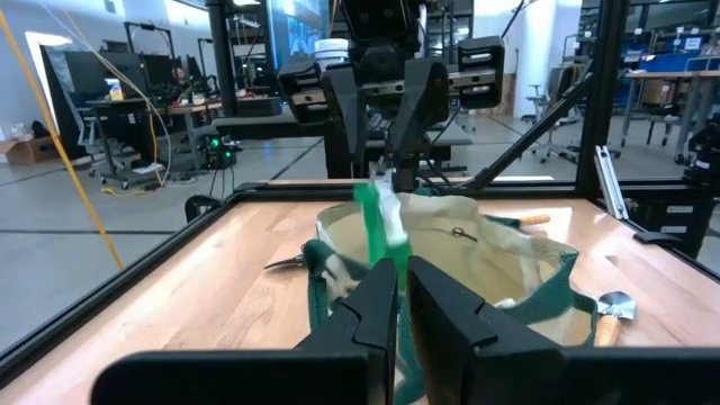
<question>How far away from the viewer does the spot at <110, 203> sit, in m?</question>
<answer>3.665</answer>
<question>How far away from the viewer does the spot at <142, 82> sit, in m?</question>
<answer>4.175</answer>
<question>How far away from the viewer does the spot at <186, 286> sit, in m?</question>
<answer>0.463</answer>
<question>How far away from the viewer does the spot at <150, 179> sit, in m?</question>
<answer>4.279</answer>
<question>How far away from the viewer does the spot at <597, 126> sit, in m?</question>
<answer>0.672</answer>
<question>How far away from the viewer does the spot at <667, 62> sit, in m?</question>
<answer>4.219</answer>
